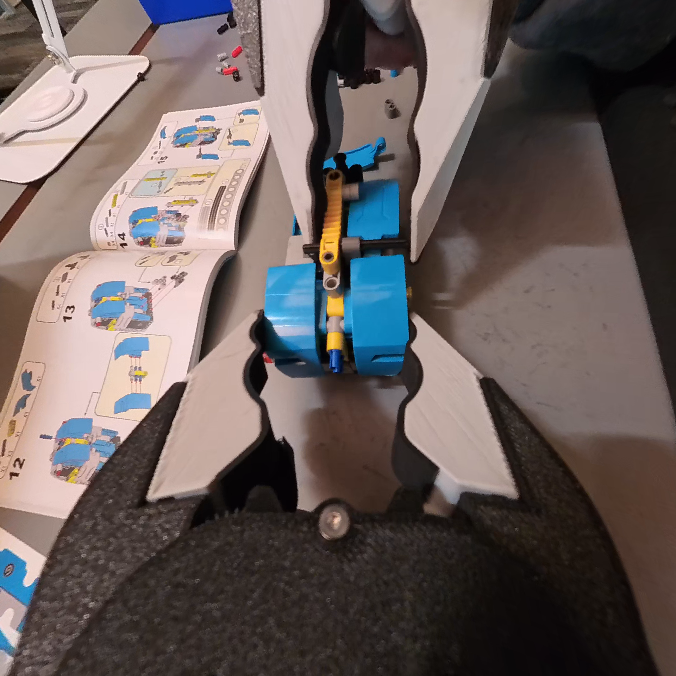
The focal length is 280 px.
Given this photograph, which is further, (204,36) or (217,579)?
(204,36)

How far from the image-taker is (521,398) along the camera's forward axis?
0.484 ft

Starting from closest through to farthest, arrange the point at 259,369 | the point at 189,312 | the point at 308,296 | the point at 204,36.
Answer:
the point at 259,369
the point at 308,296
the point at 189,312
the point at 204,36

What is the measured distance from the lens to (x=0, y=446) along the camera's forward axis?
17.8 centimetres

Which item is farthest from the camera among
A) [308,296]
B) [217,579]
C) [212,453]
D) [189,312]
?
[189,312]

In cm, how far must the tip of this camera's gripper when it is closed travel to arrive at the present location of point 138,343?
13.2

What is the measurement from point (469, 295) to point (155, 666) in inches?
7.31

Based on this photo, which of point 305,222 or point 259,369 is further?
point 305,222

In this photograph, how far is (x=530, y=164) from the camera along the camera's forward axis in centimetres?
20.5

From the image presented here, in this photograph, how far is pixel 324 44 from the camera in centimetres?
10.3

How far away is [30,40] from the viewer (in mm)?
2338

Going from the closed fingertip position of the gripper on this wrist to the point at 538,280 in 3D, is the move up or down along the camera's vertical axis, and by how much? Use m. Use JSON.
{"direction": "up", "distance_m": 0.020}

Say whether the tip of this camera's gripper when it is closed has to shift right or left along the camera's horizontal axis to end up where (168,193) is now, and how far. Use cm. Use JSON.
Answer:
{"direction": "left", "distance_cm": 14.1}

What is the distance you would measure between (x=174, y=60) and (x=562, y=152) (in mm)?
449

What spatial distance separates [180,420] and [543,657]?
0.267 ft

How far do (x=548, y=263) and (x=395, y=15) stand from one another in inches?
5.83

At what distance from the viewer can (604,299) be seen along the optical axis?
0.525ft

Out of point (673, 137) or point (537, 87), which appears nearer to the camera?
point (673, 137)

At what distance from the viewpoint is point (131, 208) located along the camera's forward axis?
0.760ft

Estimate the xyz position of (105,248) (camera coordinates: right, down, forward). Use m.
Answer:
(-0.193, -0.074, 0.235)

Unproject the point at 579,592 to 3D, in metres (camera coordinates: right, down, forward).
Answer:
(0.040, 0.042, 0.047)

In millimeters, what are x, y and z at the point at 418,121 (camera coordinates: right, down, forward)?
(29, -77, 101)

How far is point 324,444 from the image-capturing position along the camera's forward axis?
0.504 feet

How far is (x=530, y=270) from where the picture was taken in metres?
0.174

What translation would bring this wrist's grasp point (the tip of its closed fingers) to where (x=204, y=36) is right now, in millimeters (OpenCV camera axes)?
(-172, -374, 213)

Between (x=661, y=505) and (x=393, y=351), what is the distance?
133 millimetres

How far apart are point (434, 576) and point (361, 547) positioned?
12mm
